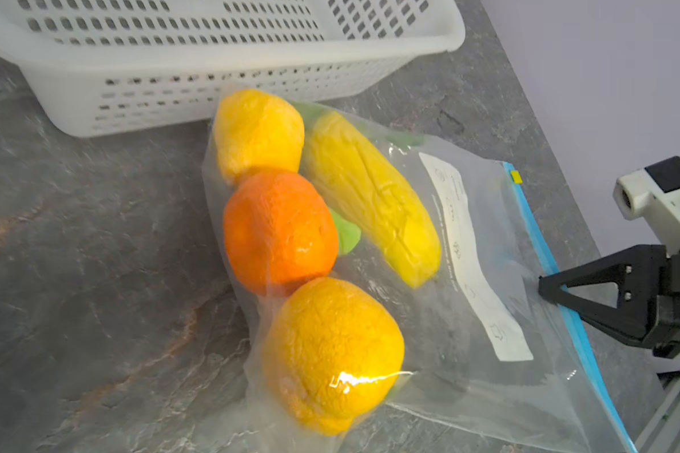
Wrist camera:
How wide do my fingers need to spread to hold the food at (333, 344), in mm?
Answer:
Approx. 62mm.
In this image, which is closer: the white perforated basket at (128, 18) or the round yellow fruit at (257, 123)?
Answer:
The round yellow fruit.
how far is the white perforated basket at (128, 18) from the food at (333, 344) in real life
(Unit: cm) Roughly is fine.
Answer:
Approx. 28cm.
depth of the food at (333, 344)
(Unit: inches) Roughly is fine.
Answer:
Approx. 7in.
